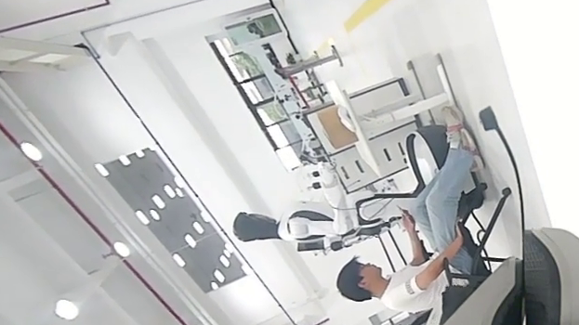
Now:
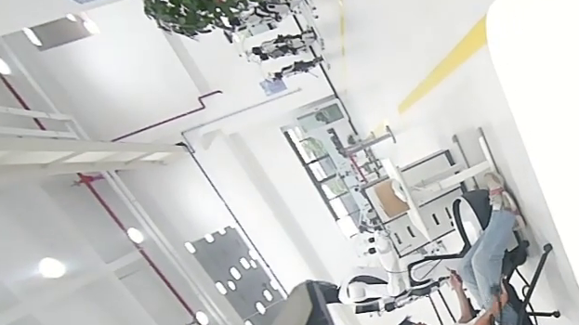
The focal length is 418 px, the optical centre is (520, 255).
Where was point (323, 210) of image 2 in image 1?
[260, 137]
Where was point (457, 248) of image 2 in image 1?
[410, 187]
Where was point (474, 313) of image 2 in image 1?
[427, 256]
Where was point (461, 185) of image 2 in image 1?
[416, 118]
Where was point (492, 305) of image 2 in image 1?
[446, 248]
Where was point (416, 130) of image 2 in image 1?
[366, 53]
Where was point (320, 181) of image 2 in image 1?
[255, 104]
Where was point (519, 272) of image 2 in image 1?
[475, 216]
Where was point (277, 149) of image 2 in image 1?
[202, 63]
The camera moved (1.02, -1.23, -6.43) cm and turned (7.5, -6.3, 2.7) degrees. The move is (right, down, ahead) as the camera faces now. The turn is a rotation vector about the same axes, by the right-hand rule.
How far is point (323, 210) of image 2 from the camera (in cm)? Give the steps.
Match in image 1: (260, 137)
Lens distortion: small
Corrected for the turn = (260, 137) rotated by (-7.5, 6.3, -2.7) degrees = (322, 210)
Disparity in x = 322 − 323 = -1 px, too small to triangulate
Depth ≈ 603.6 cm
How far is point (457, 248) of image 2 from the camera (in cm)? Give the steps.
Match in image 1: (410, 187)
Lens distortion: small
Corrected for the turn = (410, 187) rotated by (-7.5, 6.3, -2.7) degrees = (457, 247)
Disparity in y = 247 − 248 = -1 px, too small to triangulate
Depth ≈ 334.1 cm
